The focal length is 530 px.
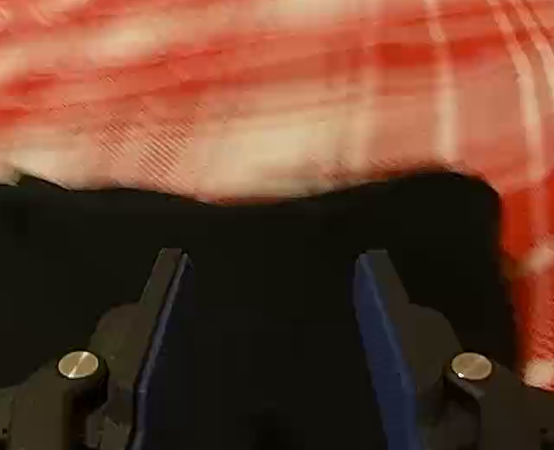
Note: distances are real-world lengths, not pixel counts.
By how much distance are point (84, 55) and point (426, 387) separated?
0.331m

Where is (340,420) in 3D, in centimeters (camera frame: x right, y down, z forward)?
(1.7, 5.5, 14.1)

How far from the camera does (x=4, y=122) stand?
0.295 metres

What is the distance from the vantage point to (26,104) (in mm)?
304

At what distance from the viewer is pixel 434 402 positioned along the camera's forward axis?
0.078 m

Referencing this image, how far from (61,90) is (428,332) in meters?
0.285

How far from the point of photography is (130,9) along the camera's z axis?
38.0 cm

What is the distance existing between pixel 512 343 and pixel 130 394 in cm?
10.0

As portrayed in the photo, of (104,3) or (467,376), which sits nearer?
(467,376)

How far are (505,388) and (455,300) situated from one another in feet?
0.232

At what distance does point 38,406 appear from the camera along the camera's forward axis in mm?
71

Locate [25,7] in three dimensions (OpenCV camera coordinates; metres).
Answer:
(-0.272, -0.223, 0.489)

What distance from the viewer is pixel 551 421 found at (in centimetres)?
7.4

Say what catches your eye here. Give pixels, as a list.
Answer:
- pants (134, 263)

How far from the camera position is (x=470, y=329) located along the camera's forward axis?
13.8cm

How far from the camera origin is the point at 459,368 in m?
0.081
